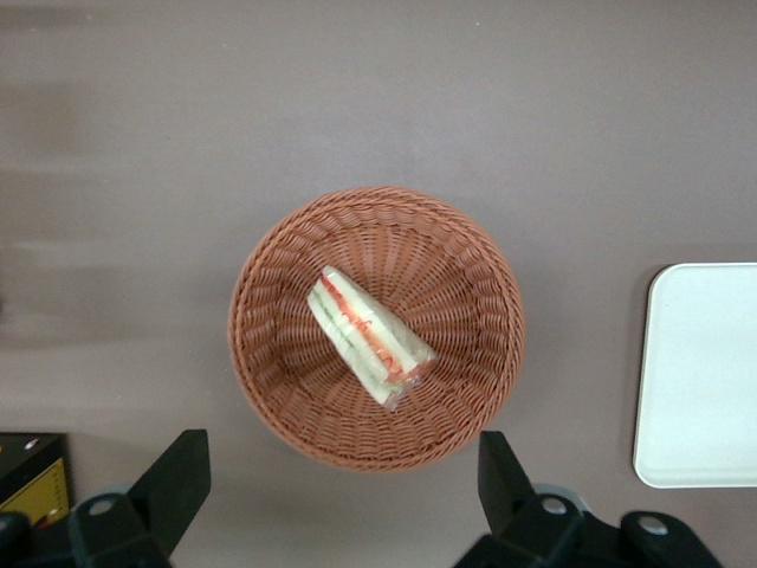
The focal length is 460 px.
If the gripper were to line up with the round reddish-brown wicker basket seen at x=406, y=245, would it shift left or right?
Right
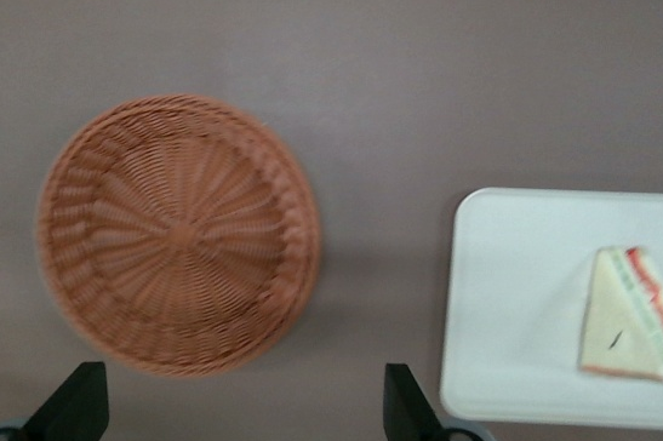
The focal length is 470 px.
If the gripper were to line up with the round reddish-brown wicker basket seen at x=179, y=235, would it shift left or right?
Left
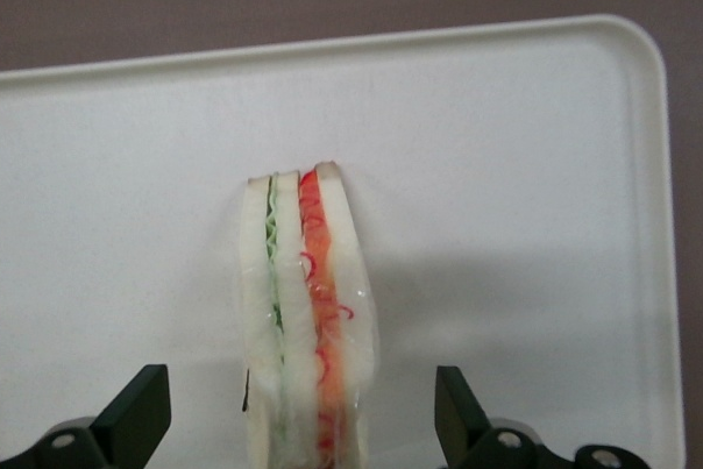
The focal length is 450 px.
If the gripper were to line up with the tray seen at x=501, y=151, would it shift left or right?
Right
